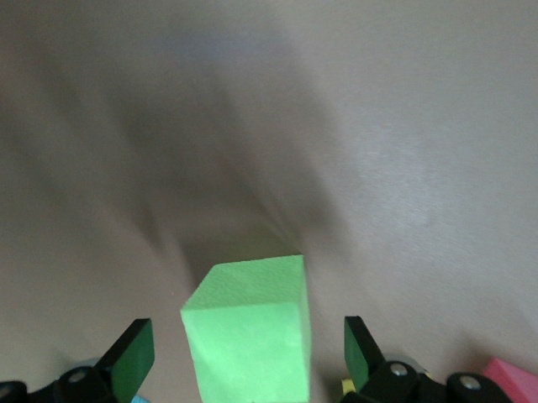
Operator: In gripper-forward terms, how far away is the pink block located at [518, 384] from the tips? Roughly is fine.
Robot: The fingertips would come level with the pink block located at [518, 384] after a forward move of 0.02 meters.
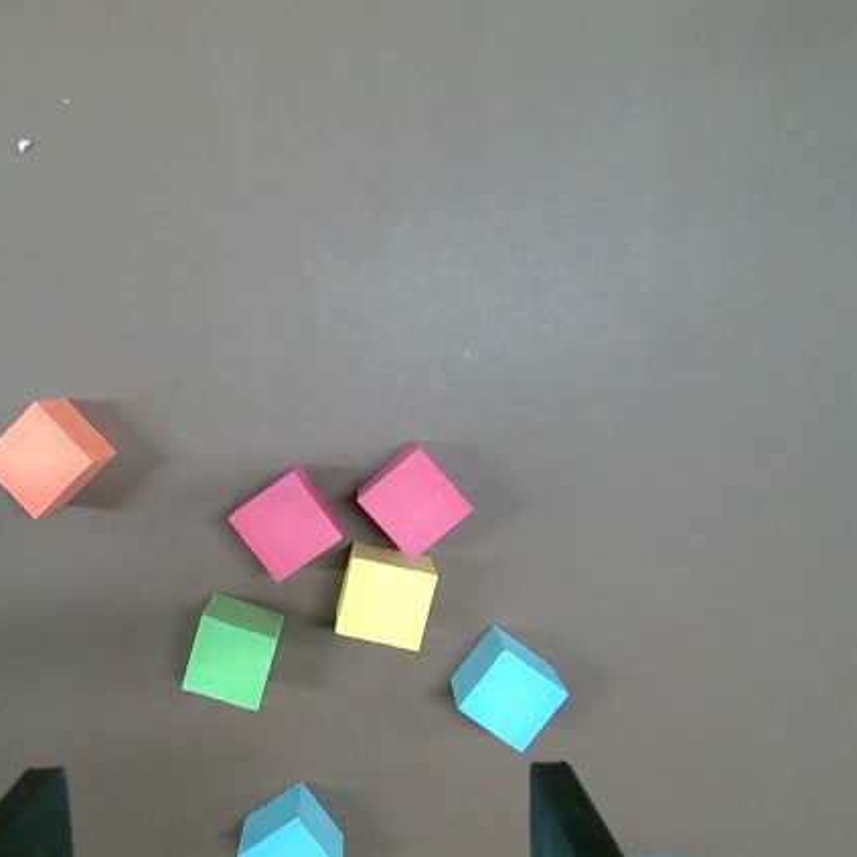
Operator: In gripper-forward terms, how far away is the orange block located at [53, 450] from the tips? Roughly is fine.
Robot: The fingertips would come level with the orange block located at [53, 450] after a forward move of 0.40 meters.
